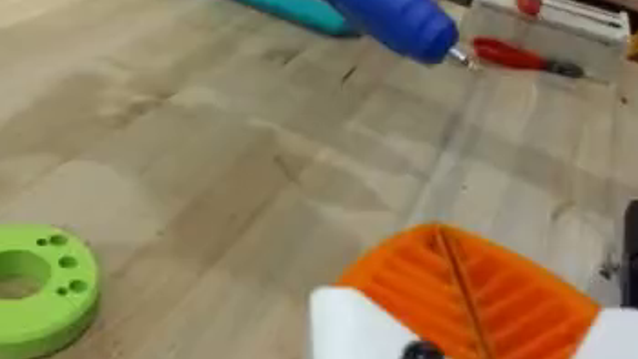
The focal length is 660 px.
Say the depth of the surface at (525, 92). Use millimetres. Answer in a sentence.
I'd estimate 706 millimeters.
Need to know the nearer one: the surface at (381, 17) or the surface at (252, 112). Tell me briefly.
Going with the surface at (381, 17).
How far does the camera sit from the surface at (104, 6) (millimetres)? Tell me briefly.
676 millimeters or so.
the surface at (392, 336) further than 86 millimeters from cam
yes
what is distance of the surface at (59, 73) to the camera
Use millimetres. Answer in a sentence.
The camera is 548 millimeters from the surface at (59, 73).
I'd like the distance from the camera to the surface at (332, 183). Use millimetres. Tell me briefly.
498 millimeters.
